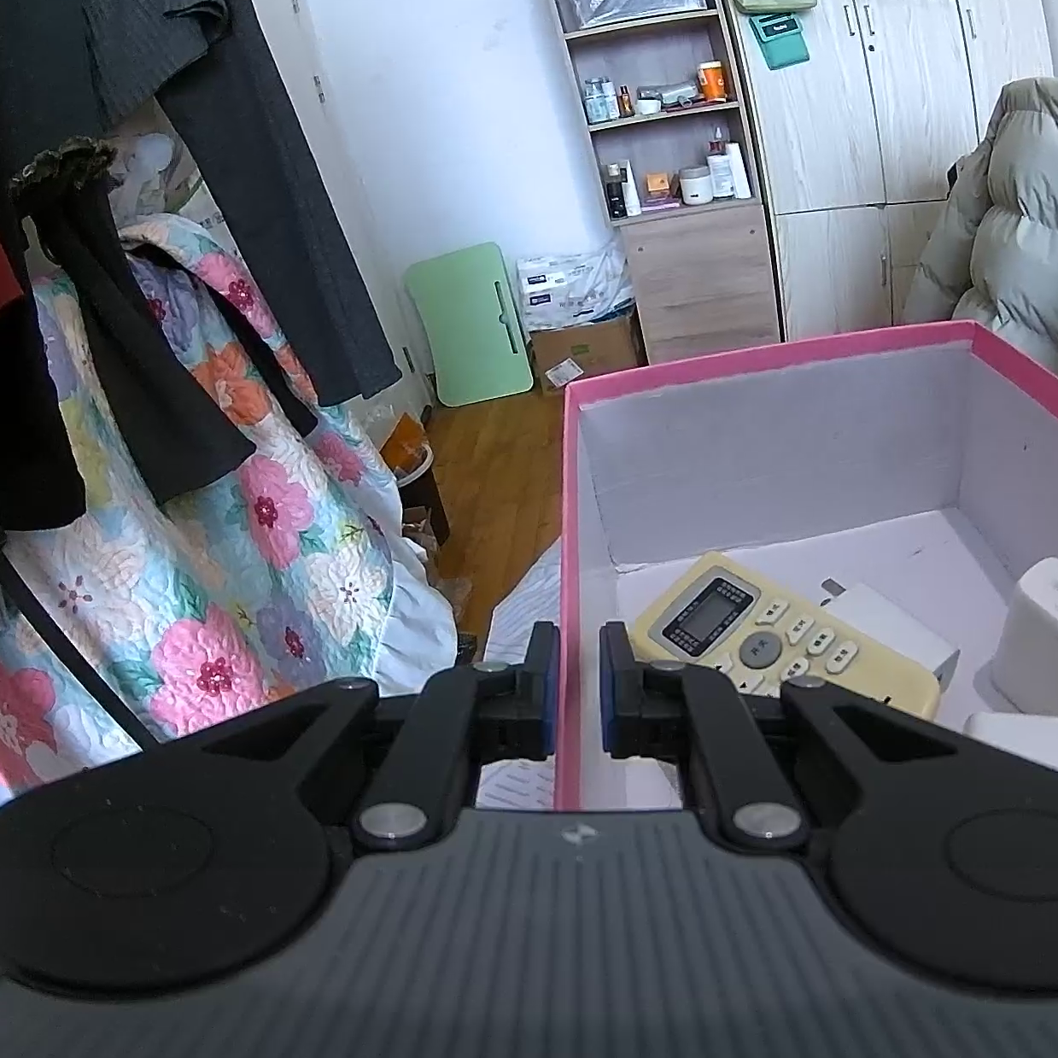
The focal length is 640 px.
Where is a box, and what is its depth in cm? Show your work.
Pixel: (569, 354)
Opposite edges: (533, 364), (640, 341)
Span in the image = sqrt((640 - 533)^2 + (364 - 341)^2) = 109 px
True span: about 39.2 cm
Depth = focal length * true span / span in the image = 640 * 39.2 / 109 = 230.2 cm
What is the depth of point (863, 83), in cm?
145.8
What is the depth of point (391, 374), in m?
0.832
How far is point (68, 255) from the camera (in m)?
0.562
